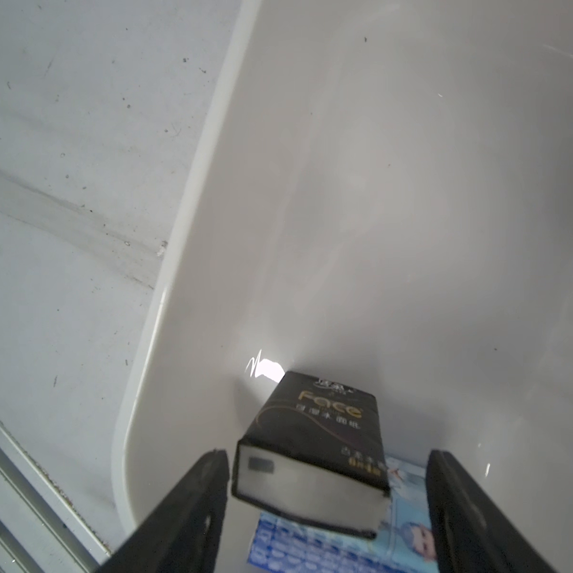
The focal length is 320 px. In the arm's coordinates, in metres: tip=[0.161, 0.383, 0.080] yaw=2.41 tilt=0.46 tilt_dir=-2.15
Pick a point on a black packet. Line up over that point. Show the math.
Black packet: pixel (317, 431)
Where the gripper would land: (330, 469)
Offset right in the image ~ -0.005 m
Offset up in the image ~ 0.005 m
Image right, in the arm's axes = (cos(yaw), sin(yaw)) = (cos(2.41), sin(2.41)) = (-0.744, 0.668)
Image up, in the arm's axes = (-sin(yaw), cos(yaw)) = (-0.668, -0.744)
Move = offset right * image right + offset up * image up = -0.005 * (-0.744, 0.668) + 0.005 * (-0.668, -0.744) = (0.000, -0.007) m
Goal = tip + move = (0.161, 0.383) + (0.000, -0.007) = (0.161, 0.376) m
Distance to move = sqrt(0.000**2 + (-0.007)**2) = 0.007 m
Lined up before moving (within 0.02 m)? 0.007 < 0.02, so yes
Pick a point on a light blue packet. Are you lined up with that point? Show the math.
Light blue packet: pixel (328, 546)
Where the gripper would land: (330, 469)
Offset right in the image ~ -0.001 m
Offset up in the image ~ -0.032 m
Image right, in the arm's axes = (cos(yaw), sin(yaw)) = (cos(2.41), sin(2.41)) = (-0.744, 0.668)
Image up, in the arm's axes = (-sin(yaw), cos(yaw)) = (-0.668, -0.744)
Move = offset right * image right + offset up * image up = -0.001 * (-0.744, 0.668) + (-0.032) * (-0.668, -0.744) = (0.022, 0.023) m
Goal = tip + move = (0.161, 0.383) + (0.022, 0.023) = (0.183, 0.406) m
Distance to move = sqrt(0.022**2 + 0.023**2) = 0.032 m
Lined up (within 0.02 m)? 0.032 >= 0.02, so no
